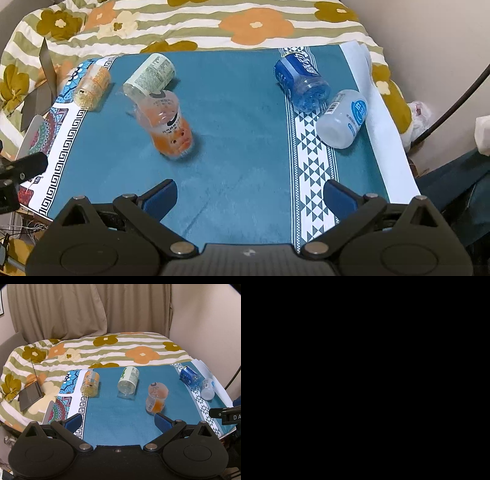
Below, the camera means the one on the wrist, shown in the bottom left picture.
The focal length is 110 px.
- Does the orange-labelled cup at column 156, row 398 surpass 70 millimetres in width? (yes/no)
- No.
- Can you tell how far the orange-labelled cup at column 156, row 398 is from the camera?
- About 279 millimetres.
